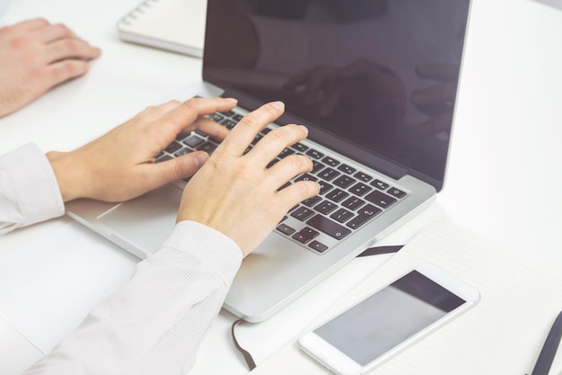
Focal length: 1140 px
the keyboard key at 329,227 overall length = 40mm
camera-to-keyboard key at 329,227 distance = 1124mm
